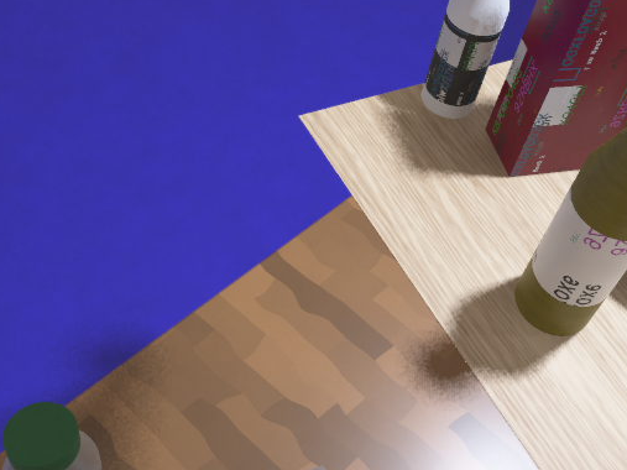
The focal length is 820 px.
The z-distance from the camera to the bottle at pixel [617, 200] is 47.2 cm.
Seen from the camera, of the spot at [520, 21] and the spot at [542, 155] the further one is the spot at [520, 21].
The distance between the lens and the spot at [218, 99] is 165.7 cm.
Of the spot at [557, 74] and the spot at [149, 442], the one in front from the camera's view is the spot at [149, 442].
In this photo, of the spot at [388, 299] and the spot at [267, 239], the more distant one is the spot at [267, 239].
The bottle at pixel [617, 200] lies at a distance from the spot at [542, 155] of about 19.4 cm.
